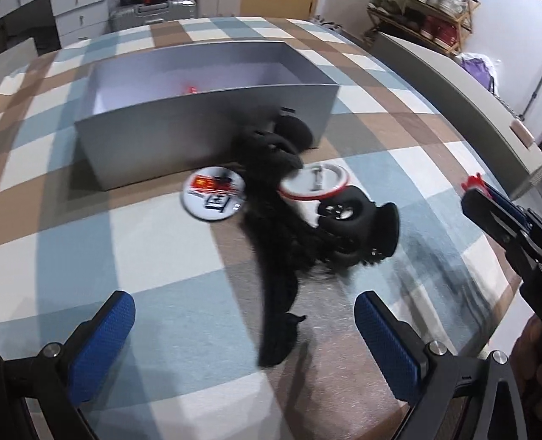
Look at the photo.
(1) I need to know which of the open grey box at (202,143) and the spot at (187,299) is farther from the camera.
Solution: open grey box at (202,143)
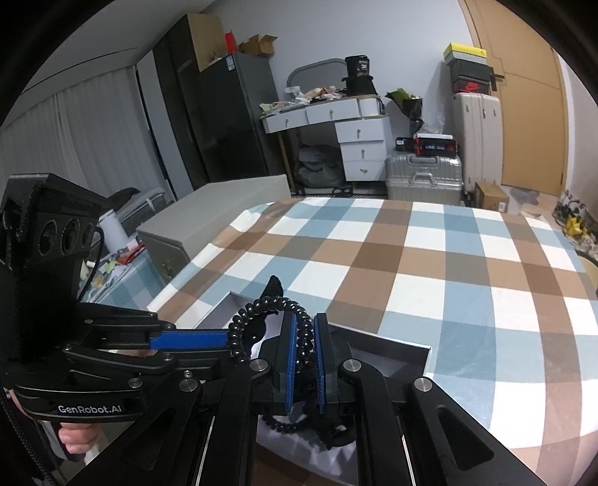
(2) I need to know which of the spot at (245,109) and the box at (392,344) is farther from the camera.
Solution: spot at (245,109)
